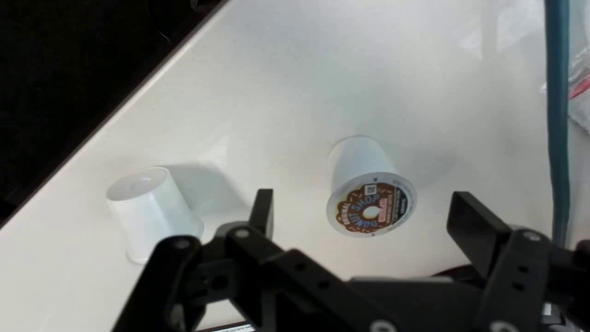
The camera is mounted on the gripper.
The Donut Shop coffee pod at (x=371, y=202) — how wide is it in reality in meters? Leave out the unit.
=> 0.045
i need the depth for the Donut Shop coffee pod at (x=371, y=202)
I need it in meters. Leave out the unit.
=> 0.180
